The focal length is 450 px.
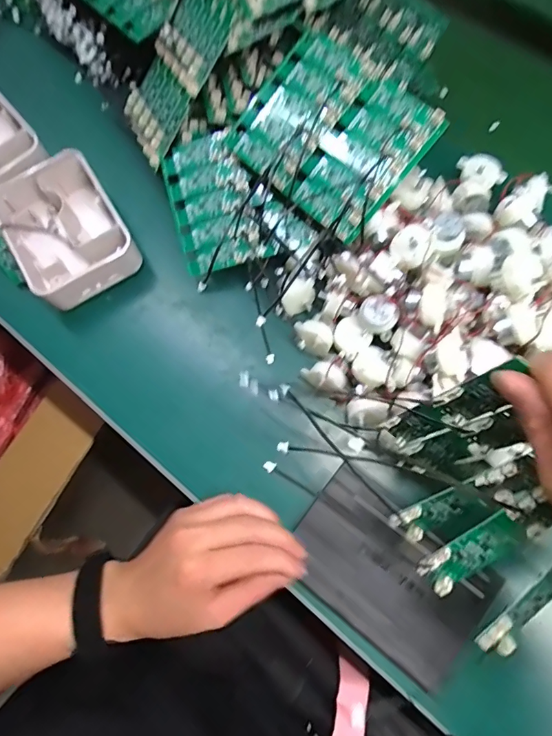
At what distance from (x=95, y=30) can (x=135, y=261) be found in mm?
246

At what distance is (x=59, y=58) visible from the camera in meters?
0.484

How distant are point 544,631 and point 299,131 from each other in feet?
1.468

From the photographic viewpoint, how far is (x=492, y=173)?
42.5 cm

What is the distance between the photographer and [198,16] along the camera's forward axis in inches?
16.32

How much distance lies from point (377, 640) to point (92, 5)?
0.620 metres

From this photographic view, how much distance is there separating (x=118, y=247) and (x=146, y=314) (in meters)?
0.066

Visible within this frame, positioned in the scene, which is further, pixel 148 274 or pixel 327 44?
pixel 148 274

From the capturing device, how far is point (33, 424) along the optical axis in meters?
0.764

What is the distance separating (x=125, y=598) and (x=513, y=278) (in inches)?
14.60

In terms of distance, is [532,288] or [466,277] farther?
[466,277]

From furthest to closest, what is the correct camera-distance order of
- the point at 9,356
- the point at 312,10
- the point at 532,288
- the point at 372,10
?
the point at 9,356, the point at 372,10, the point at 312,10, the point at 532,288

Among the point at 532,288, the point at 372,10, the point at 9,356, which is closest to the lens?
the point at 532,288

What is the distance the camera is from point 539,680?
13.81 inches

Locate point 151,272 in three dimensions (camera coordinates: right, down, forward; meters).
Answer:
(-0.125, -0.095, 0.452)

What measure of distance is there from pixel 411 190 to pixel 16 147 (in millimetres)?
383

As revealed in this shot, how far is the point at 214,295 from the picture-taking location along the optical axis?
42.6cm

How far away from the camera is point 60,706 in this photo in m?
0.322

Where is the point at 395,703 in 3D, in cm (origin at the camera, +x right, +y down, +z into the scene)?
(11.5, 32.3, 43.5)

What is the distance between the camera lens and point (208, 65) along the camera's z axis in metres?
0.380

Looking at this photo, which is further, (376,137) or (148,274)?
(148,274)

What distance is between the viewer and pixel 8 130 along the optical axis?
45.2 centimetres

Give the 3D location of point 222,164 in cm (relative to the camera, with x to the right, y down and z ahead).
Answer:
(-4.9, -18.6, 41.2)
